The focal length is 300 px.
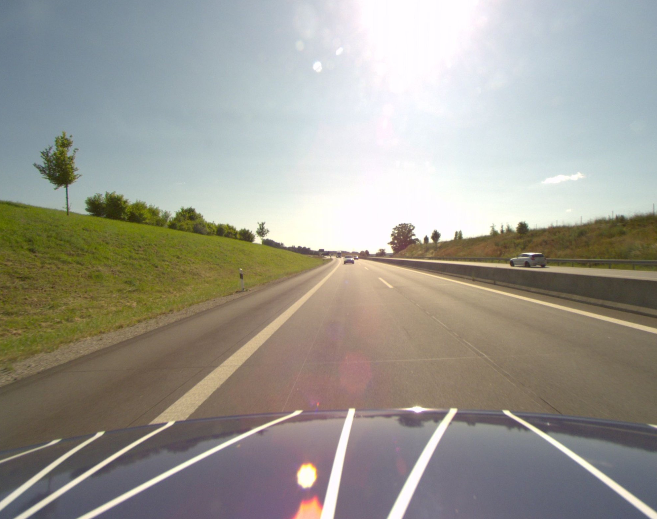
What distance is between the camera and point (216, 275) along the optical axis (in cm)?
2210

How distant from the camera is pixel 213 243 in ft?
103

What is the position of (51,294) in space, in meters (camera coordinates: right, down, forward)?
(-8.97, 1.13, 10.63)

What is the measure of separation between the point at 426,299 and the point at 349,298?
9.26ft

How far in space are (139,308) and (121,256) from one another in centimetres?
550

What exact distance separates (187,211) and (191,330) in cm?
3861

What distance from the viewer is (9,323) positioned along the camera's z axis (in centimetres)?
864

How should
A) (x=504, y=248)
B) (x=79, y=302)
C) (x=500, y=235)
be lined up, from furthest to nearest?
(x=500, y=235)
(x=504, y=248)
(x=79, y=302)

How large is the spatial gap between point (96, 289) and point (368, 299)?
409 inches

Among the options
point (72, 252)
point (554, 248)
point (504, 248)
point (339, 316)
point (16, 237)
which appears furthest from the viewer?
point (504, 248)

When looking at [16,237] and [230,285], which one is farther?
[230,285]

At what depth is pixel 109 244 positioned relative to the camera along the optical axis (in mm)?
16489

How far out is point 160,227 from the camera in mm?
32545

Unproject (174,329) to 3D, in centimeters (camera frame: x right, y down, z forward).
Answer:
(-369, 170, 764)

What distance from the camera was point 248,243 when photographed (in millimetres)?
46580

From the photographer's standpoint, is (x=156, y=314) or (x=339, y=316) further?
(x=156, y=314)

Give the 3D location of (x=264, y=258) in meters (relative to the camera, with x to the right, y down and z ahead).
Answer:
(-7.99, -0.08, 39.16)

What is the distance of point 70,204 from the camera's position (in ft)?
67.5

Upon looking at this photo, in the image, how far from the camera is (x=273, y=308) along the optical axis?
10122 millimetres

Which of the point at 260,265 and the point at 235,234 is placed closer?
the point at 260,265

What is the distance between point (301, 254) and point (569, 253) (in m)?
54.1

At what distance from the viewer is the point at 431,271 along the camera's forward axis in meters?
23.5

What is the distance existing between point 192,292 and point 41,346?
9831 mm
